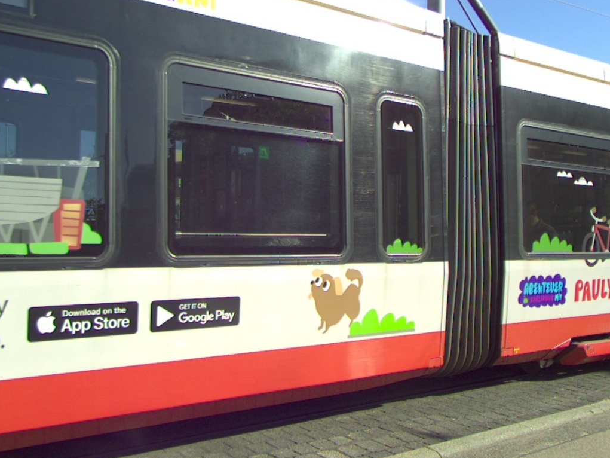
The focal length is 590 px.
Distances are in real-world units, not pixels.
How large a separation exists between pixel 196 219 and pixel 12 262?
3.58 feet

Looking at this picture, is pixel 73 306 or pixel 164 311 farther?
pixel 164 311

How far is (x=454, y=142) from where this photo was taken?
5280 millimetres

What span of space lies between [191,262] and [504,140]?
11.7ft

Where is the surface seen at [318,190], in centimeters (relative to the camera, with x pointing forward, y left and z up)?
(710, -15, 44)

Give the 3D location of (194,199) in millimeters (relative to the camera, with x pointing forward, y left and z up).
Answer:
(3660, 701, 179)

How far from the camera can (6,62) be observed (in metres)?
4.61

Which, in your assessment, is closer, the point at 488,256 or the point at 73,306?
the point at 73,306

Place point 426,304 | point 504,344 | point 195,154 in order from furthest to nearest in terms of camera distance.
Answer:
point 504,344
point 426,304
point 195,154

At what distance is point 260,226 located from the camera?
6.60m

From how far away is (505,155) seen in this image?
18.9 ft

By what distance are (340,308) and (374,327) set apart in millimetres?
377

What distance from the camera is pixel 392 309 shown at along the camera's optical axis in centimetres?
471

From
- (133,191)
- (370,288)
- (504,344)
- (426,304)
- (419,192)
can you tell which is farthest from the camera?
(504,344)

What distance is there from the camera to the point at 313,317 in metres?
4.23

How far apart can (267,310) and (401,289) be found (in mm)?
1292

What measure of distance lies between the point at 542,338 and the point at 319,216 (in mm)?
2715

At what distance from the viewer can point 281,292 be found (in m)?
4.03

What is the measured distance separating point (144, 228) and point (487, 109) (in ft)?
11.7

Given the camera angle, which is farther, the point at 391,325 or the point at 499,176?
the point at 499,176

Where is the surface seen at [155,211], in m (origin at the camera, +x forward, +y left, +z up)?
(3.56, 0.93, 0.10)

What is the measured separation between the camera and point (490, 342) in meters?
5.68

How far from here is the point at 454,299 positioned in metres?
5.16
